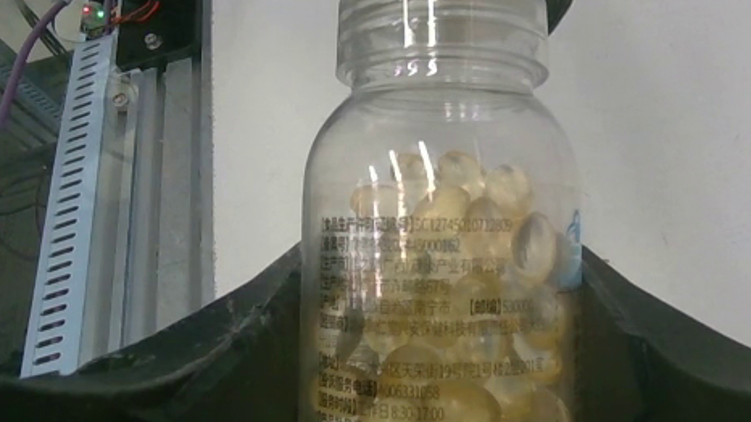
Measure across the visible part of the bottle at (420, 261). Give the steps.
Real size ~ 4.6 cm
Opposite edges: (303, 261), (579, 261)
Size in pixels = 579 - 303 = 276 px
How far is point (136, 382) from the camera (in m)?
0.062
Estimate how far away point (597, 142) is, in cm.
39.6
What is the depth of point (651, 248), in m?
0.354
